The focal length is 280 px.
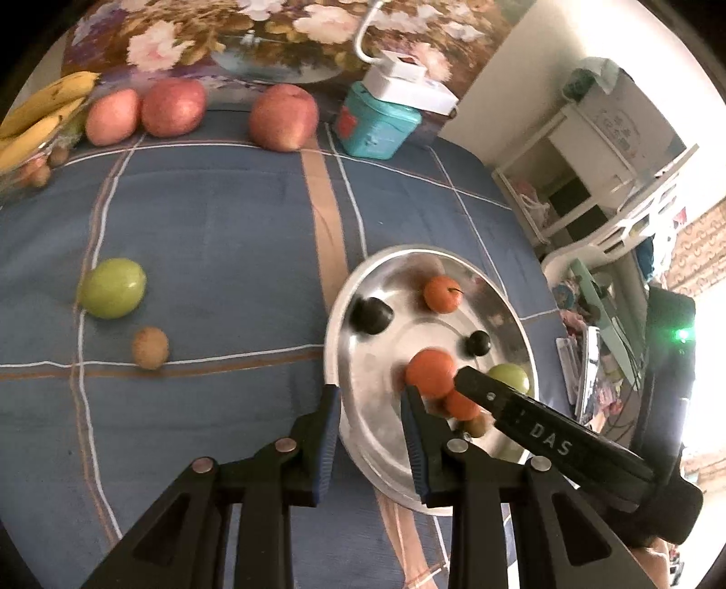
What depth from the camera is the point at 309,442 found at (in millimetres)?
78

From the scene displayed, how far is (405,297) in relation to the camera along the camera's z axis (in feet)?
0.817

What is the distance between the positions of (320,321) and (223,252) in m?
0.091

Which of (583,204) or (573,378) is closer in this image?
(573,378)

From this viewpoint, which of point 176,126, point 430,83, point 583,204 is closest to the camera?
point 176,126

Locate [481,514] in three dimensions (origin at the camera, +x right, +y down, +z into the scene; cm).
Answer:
(2.6, 4.4, 4.7)

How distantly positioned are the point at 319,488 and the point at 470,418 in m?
0.180

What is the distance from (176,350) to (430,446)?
158mm

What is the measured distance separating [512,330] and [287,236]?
9.58 inches

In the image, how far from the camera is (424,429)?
0.086 metres

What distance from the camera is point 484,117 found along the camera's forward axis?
0.415 m

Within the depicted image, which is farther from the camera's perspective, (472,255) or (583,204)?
(583,204)

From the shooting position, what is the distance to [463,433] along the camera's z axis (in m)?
0.207

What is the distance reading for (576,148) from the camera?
1.189ft

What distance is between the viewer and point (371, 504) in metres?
0.168

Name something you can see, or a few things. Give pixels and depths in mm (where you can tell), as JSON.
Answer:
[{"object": "small brown fruit", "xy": [150, 348], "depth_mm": 126}, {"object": "white power strip", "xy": [409, 86], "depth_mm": 222}, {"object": "teal box", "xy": [377, 124], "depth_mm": 258}, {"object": "green fruit", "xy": [112, 287]}]

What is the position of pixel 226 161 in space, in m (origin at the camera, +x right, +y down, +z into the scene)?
(-0.134, -0.150, 0.212)

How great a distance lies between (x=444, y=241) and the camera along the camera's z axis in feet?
1.008
